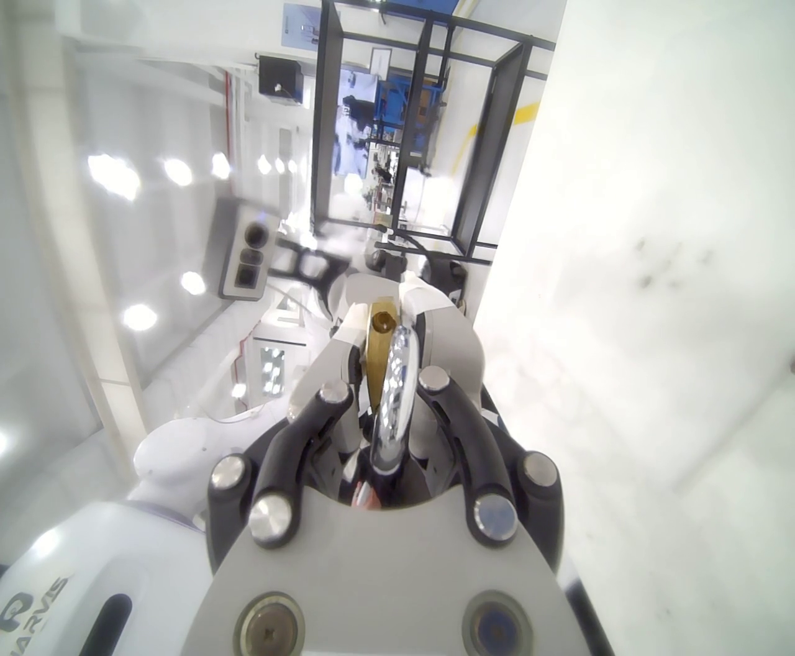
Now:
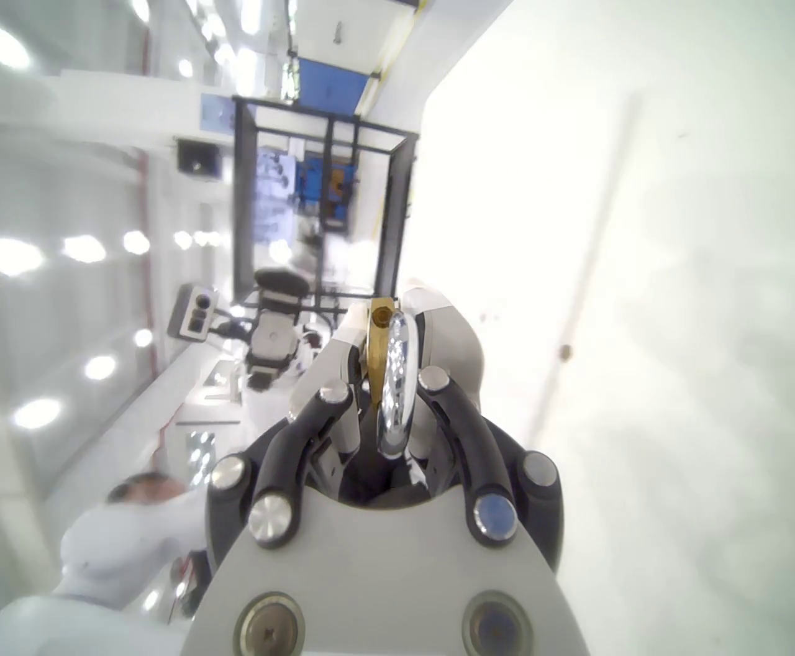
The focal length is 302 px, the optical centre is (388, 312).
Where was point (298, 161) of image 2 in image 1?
[380, 80]
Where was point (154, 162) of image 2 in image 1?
[237, 83]
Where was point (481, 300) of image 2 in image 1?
[646, 257]
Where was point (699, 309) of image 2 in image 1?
out of view
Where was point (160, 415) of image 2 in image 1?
[241, 329]
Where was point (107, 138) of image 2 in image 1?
[193, 56]
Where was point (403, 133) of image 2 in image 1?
[517, 36]
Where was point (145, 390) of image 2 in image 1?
[229, 306]
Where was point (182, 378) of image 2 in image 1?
[260, 299]
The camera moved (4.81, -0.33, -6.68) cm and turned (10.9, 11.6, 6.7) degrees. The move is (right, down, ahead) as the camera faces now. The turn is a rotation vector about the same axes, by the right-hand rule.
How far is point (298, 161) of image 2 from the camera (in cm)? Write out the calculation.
Match in image 1: (380, 80)
Lens distortion: small
With the camera's turn undone = (380, 80) rotated by (-10.9, -11.6, -6.7) degrees = (300, 160)
Disparity in x = 300 − 298 = 2 px, too small to triangulate
Depth ≈ 376.2 cm
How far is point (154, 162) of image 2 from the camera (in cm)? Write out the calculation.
Match in image 1: (237, 83)
Lens distortion: too large to triangulate
Depth ≈ 428.5 cm
